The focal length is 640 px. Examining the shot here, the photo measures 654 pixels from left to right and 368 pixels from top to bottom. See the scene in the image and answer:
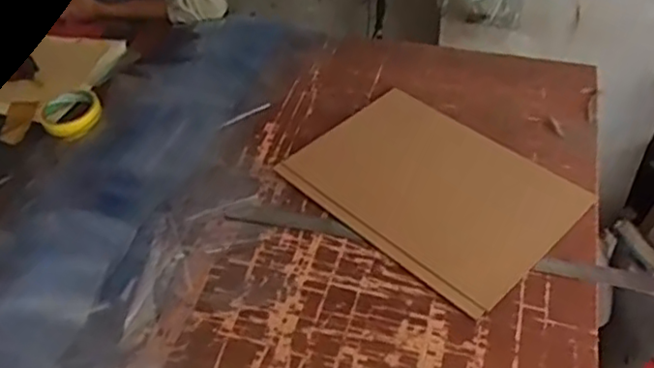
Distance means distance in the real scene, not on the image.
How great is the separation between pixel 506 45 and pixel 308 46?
16.77 inches

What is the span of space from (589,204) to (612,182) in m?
0.570

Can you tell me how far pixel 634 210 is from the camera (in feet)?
4.325

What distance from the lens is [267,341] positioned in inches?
27.92

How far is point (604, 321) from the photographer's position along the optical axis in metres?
1.356

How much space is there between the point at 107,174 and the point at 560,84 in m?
0.685

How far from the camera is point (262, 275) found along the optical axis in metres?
0.773

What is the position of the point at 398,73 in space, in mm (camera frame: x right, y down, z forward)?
(114, -178, 1028)

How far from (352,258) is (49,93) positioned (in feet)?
2.091

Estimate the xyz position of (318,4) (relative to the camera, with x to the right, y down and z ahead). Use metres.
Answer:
(-0.021, -0.469, 1.673)

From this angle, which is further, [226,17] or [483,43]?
[483,43]

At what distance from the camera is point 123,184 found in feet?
2.881

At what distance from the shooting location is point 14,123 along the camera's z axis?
1047 millimetres

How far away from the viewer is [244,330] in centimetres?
72.0

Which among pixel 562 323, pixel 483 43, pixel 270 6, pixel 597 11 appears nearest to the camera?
pixel 562 323

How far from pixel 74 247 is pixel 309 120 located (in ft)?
1.254

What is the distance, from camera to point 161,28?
1217 mm

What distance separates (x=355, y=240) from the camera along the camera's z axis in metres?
0.801

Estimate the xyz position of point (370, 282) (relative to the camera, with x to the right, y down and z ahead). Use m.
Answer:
(0.051, 0.116, 0.756)

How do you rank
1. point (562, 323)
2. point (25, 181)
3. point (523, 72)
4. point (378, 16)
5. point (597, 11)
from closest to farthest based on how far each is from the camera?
point (562, 323)
point (25, 181)
point (523, 72)
point (597, 11)
point (378, 16)

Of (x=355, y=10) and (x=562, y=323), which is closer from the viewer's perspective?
(x=562, y=323)

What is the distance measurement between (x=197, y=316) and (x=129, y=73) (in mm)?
467

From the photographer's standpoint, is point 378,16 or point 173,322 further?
point 378,16
